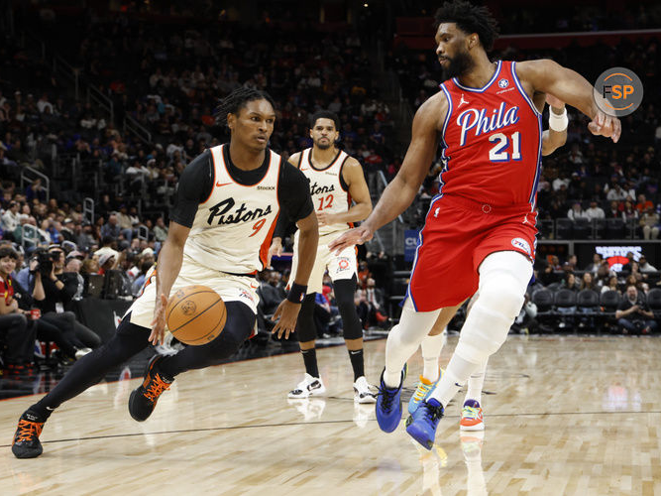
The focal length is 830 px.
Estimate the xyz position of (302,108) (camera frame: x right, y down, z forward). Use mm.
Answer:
(-847, -4253, 25357)

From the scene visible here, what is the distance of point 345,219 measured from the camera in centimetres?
590

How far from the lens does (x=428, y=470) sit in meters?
3.68

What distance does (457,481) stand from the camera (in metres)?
3.46

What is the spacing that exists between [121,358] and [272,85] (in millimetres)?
23030

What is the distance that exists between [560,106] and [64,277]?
7.20m

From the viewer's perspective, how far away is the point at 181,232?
4041 mm

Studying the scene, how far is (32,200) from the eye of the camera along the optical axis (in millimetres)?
15889

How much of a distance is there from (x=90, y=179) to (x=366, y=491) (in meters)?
16.9

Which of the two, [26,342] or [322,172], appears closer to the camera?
[322,172]

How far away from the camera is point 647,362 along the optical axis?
9.92m

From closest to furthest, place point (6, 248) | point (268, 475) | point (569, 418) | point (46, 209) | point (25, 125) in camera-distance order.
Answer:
1. point (268, 475)
2. point (569, 418)
3. point (6, 248)
4. point (46, 209)
5. point (25, 125)

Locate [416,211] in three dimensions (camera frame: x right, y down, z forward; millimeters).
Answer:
(2099, -881, 20225)

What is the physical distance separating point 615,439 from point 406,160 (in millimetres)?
1940

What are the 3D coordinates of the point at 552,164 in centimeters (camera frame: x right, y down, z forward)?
(610, -230, 2283)

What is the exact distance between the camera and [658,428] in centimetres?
491

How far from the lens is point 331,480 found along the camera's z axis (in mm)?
3535

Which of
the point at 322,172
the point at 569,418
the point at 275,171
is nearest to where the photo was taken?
the point at 275,171

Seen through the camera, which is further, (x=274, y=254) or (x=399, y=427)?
(x=274, y=254)

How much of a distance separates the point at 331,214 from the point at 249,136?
1.80 meters

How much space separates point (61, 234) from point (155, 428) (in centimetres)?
966

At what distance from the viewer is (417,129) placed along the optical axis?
394 centimetres

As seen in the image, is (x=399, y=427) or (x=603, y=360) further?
(x=603, y=360)
